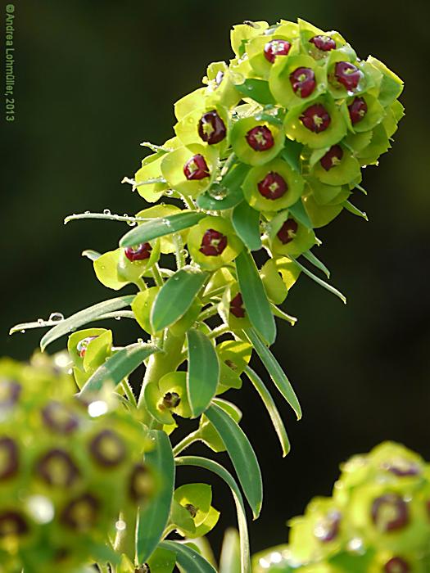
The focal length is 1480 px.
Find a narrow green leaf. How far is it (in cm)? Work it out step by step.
Location: (160, 498)
Edge pixels: (146, 561), (165, 435)
Size in pixels = sqrt((165 - 146)^2 + (561 - 435)^2) = 127 px
Real size ≈ 3.6 cm
Depth = focal length * real size / size in pixels = 1480 * 3.6 / 127 = 42.0 cm
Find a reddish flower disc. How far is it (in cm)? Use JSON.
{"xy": [390, 512], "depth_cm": 28.0}
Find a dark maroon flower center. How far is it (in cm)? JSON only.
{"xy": [57, 468], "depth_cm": 27.3}
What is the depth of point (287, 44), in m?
0.44
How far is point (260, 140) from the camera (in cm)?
42.9
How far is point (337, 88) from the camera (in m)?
0.44
